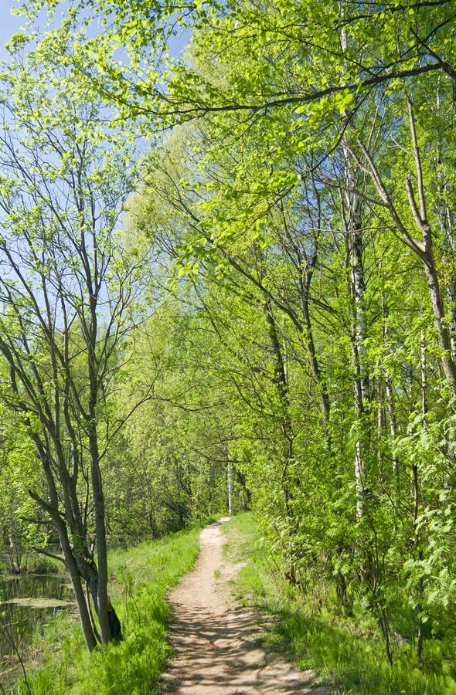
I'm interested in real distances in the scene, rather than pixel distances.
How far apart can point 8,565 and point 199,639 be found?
637 inches

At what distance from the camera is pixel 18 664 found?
777 cm

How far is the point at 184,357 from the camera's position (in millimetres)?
8633

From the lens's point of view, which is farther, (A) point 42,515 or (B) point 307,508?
(A) point 42,515

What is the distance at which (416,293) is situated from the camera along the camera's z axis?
709 cm

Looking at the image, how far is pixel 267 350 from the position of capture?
8242 millimetres

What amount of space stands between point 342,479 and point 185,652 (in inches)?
135

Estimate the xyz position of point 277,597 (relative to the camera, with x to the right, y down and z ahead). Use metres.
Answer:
(0.80, 4.01, 7.05)

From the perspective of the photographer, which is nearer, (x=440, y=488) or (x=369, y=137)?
(x=440, y=488)

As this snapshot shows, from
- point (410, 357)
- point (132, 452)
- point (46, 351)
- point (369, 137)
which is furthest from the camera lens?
point (132, 452)

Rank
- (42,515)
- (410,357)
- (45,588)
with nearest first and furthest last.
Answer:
(410,357) < (45,588) < (42,515)

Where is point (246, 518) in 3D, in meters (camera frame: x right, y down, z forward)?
(0.73, 6.63, 16.98)

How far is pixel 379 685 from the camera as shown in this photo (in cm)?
376

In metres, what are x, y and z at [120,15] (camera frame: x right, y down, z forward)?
(-0.89, -2.73, 3.62)

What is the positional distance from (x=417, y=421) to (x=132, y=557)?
15942 millimetres

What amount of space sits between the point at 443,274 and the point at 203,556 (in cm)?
1009

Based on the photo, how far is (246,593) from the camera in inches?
312

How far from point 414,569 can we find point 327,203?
6138mm

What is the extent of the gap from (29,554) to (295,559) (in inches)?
776

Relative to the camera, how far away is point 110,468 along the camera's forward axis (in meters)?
20.8

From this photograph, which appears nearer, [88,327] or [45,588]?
[88,327]

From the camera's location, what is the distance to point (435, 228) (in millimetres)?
9164

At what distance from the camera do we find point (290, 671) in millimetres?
4691
